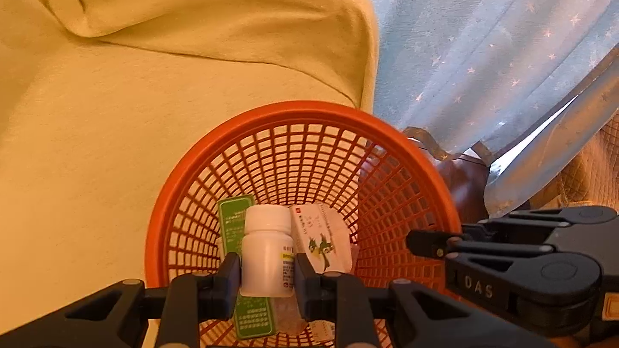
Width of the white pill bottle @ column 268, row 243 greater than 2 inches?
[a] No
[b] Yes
[a]
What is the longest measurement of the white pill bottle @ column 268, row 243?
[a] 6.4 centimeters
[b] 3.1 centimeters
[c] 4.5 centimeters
[c]
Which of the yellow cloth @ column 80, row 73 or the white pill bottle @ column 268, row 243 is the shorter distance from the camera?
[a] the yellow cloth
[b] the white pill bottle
[b]
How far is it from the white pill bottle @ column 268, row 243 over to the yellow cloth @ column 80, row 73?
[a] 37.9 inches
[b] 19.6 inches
[b]
